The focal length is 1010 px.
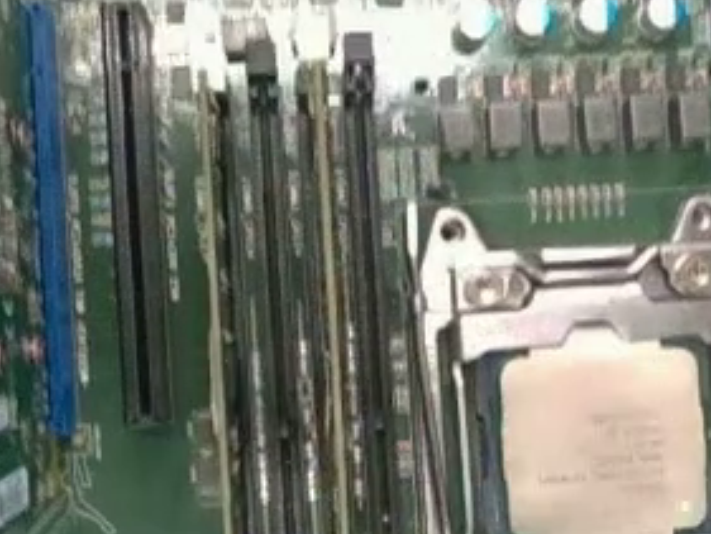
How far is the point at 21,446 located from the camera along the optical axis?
0.602 feet

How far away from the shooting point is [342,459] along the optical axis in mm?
215

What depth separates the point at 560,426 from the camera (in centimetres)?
21.3

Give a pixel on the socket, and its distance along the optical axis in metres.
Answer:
[593, 441], 0.213 metres

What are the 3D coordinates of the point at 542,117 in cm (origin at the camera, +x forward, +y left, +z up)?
(21.6, -4.0, 3.2)

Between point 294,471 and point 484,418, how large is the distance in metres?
0.042

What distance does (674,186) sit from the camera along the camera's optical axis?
0.731 feet

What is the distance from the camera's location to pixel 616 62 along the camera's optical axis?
22.3cm

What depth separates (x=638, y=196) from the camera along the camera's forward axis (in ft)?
0.729

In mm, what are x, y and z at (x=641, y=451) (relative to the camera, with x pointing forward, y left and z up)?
(213, -61, -39)

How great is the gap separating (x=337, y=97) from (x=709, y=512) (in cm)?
12.0

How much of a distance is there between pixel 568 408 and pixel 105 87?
0.120 metres

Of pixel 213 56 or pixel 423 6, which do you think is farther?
pixel 423 6

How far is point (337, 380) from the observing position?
21.6cm

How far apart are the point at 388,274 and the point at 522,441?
0.046 metres

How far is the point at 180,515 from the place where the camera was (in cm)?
21.5
